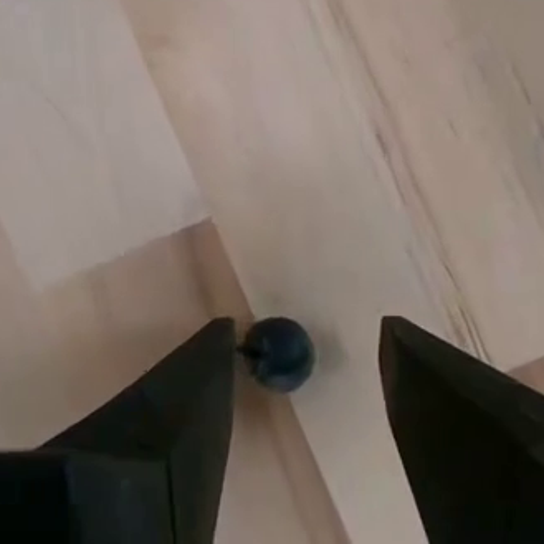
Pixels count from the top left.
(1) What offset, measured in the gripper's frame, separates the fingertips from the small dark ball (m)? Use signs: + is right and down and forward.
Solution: (-0.008, +0.002, -0.002)
